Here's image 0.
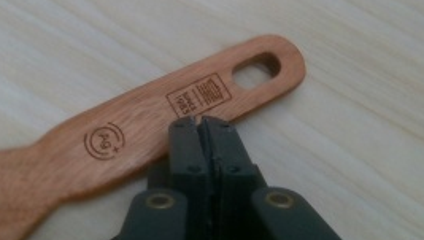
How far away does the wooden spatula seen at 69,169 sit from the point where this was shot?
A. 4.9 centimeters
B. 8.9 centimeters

B.

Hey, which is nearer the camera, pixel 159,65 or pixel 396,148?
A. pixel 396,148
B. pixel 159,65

B.

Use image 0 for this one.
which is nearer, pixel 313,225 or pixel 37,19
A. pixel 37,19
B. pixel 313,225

B.

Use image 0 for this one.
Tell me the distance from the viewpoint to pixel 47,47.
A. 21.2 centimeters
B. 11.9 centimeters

B.

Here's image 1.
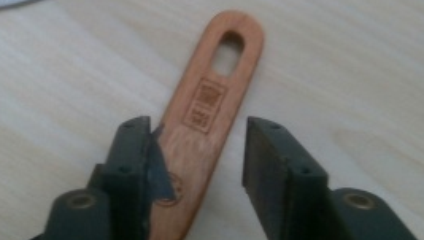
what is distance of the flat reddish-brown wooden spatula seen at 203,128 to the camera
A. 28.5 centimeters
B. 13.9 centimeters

B.

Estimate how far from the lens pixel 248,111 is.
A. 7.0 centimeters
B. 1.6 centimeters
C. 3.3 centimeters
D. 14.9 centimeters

D.

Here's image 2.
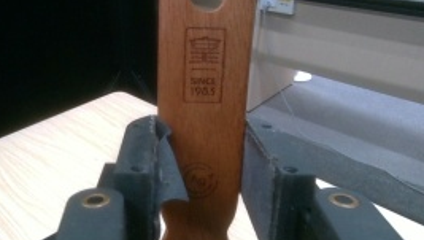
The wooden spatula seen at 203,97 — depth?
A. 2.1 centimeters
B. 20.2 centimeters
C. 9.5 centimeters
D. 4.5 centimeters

C.

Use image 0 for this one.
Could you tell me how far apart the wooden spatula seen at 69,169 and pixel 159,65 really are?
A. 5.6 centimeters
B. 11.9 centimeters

A.

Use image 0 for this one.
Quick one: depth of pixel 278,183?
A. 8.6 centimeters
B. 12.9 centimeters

B.

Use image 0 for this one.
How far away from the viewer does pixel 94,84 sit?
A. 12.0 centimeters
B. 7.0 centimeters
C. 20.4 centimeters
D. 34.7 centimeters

A.

